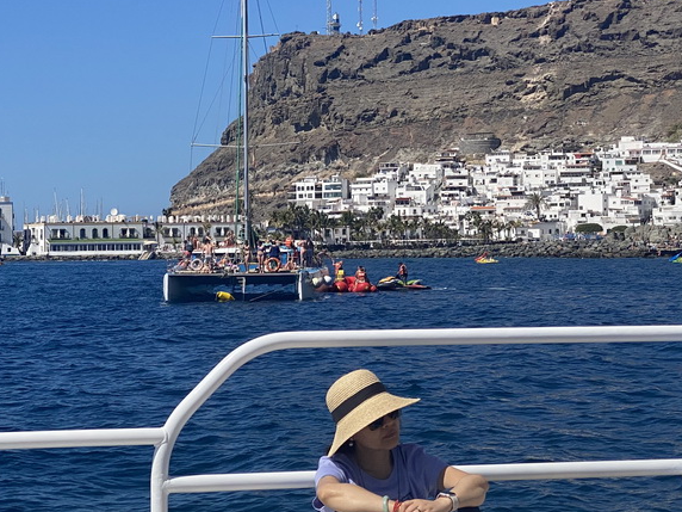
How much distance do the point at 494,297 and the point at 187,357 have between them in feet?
101

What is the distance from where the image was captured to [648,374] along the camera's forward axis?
56.3ft

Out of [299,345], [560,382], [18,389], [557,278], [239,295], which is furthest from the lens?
[557,278]

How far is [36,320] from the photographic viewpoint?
42.2 meters

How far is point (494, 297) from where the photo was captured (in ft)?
180

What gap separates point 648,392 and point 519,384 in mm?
1955

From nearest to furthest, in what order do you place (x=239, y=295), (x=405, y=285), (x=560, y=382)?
(x=560, y=382)
(x=239, y=295)
(x=405, y=285)

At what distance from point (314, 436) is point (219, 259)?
42116mm

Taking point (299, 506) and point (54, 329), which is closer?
point (299, 506)

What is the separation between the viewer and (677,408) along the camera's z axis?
1374 centimetres

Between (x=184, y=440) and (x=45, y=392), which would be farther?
(x=45, y=392)

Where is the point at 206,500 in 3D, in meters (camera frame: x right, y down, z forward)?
(-1.06, 1.94, 8.83)

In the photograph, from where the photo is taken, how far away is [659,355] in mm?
19790

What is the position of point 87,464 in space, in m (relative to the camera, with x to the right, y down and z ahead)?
(-2.50, 2.07, 10.92)

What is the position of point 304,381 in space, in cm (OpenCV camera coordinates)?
(-59, 201, 1802)

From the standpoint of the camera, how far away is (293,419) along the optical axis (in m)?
14.1

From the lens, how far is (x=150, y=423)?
51.3 feet

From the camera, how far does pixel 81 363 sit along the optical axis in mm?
24899

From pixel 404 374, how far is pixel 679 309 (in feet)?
98.0

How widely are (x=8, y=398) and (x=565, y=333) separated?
17122 mm

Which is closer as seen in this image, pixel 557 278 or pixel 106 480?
pixel 106 480

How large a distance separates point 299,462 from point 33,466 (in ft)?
8.78

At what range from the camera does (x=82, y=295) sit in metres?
63.1
